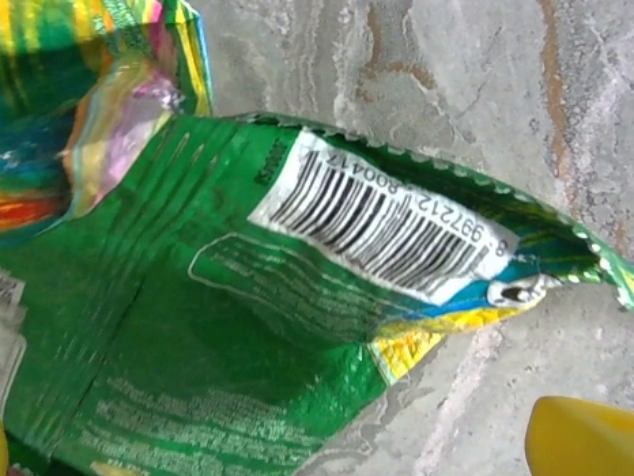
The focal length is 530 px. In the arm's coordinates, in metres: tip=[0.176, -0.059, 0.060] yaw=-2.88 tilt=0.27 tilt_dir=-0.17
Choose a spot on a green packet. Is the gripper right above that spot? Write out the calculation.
Green packet: at (170, 347)
Going straight down, the gripper lands at: (283, 382)
Gap right in the image ≈ -0.020 m
Gap up in the image ≈ 0.011 m
Image right, in the arm's axes = (cos(yaw), sin(yaw)) = (cos(-2.88), sin(-2.88)) = (-0.966, -0.259)
Image up, in the arm's axes = (-sin(yaw), cos(yaw)) = (0.259, -0.966)
Move = gap right * image right + gap up * image up = -0.020 * (-0.966, -0.259) + 0.011 * (0.259, -0.966) = (0.022, -0.005) m
New position = tip + move = (0.176, -0.059) + (0.022, -0.005) = (0.198, -0.064) m
Length of the move = sqrt(0.022^2 + (-0.005)^2) = 0.023 m
Lined up (within 0.02 m)? 0.023 >= 0.02, so no
